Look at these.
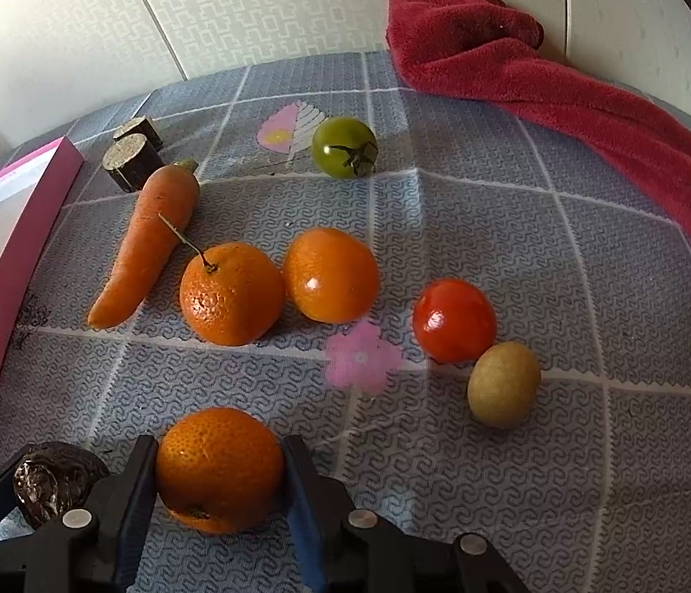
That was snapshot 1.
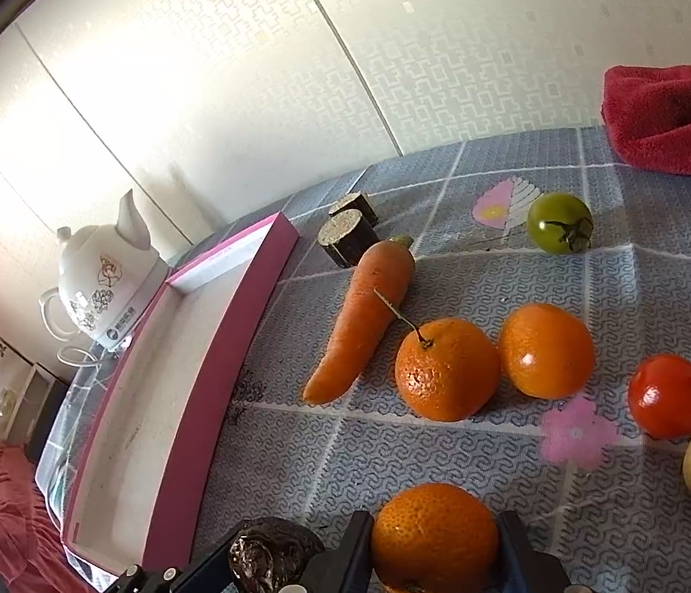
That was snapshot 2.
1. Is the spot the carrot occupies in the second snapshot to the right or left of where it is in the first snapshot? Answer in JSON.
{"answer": "right"}
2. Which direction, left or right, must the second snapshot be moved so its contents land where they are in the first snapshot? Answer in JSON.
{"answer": "left"}
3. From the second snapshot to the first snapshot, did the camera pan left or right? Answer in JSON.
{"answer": "right"}
